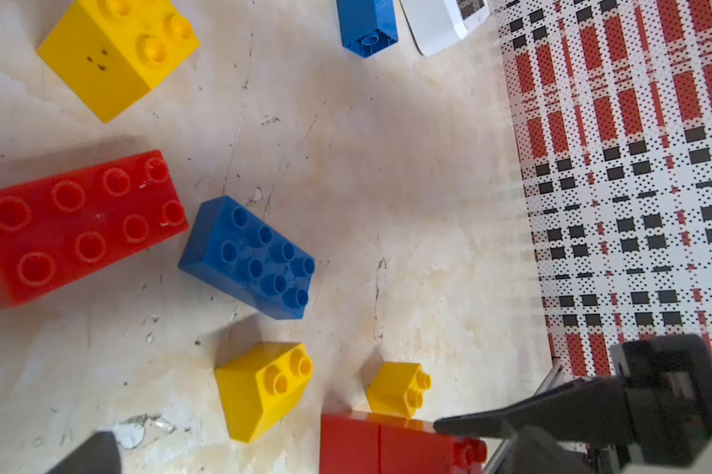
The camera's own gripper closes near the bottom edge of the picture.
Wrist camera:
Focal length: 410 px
Which way should you move, and how far in each direction, so you point directly at the big yellow brick near (118, 40)?
[A] left: 0.063 meters; up: 0.079 meters [B] left: 0.063 meters; down: 0.079 meters [C] right: 0.063 meters; up: 0.079 meters [D] right: 0.063 meters; down: 0.079 meters
A
Distance, please: fingertips to the blue oblong brick near (247, 256).
[A] 0.100 meters [B] 0.043 meters [C] 0.066 meters [D] 0.028 meters
A
In the wrist view, how should the gripper be shifted to sit in line with the red oblong brick near (69, 226)?
[A] right: 0.078 meters; down: 0.029 meters [B] left: 0.078 meters; up: 0.029 meters [C] right: 0.078 meters; up: 0.029 meters [D] left: 0.078 meters; down: 0.029 meters
B
Is the small yellow brick near (262, 388) on the gripper's line, within 0.02 meters?
[A] Yes [B] No
B
